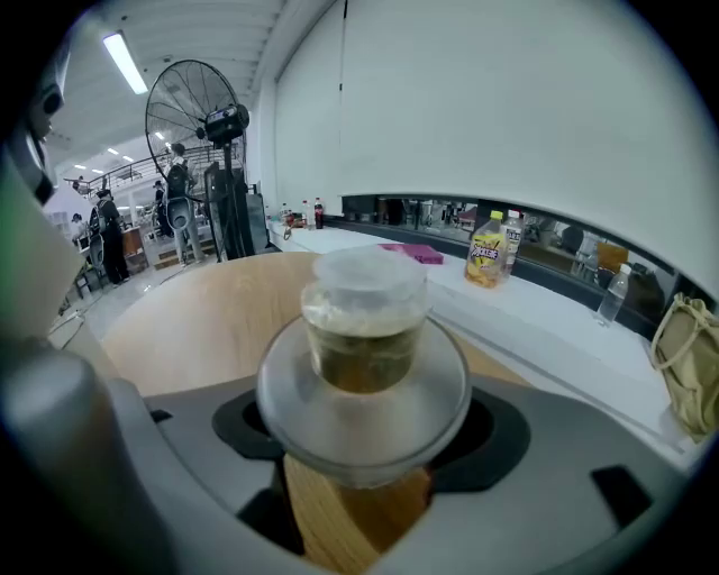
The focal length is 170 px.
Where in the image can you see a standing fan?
[214,122]

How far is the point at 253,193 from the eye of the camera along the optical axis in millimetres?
2058

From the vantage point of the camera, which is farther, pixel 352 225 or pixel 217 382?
pixel 352 225

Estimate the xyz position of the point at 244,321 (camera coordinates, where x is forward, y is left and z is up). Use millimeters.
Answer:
(184, 146, -42)

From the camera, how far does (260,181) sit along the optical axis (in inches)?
77.67

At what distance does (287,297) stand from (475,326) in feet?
1.413

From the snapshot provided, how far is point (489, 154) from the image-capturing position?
36.1cm

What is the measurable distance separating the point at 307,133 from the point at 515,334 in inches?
69.36

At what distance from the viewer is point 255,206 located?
196.8 cm

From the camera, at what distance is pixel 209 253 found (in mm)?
2188

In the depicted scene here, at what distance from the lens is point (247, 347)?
5.84 inches

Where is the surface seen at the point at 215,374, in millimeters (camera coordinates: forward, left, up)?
(115, 132, -78)

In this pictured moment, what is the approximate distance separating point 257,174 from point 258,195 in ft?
1.270

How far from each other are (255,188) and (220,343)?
9.275ft

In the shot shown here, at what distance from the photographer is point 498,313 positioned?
12.99 inches

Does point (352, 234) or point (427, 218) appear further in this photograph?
point (352, 234)

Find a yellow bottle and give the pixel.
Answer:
(485, 249)

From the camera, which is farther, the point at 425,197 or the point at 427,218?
the point at 427,218

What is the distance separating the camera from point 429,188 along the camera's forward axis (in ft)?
1.811
